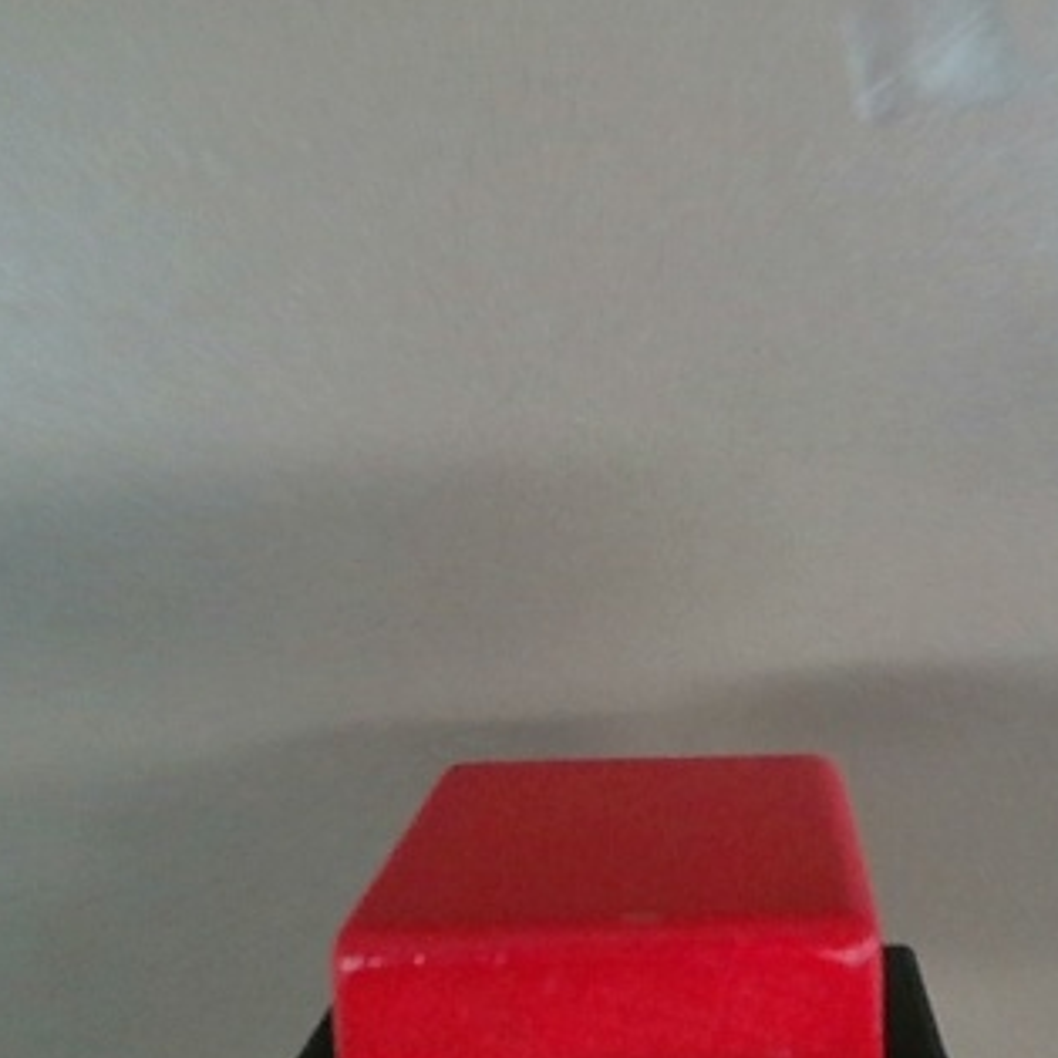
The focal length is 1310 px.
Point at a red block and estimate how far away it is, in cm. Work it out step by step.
Position in the image: (611, 968)
Edges: (338, 1036), (881, 1036)
Span in the image = 881 − 338 = 543 px
Actual span ≈ 4.8 cm
Depth = focal length × actual span ÷ span in the image = 1310 × 4.8 ÷ 543 = 11.6 cm
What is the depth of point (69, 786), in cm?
21.5
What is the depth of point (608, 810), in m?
0.144
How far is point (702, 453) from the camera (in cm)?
20.9
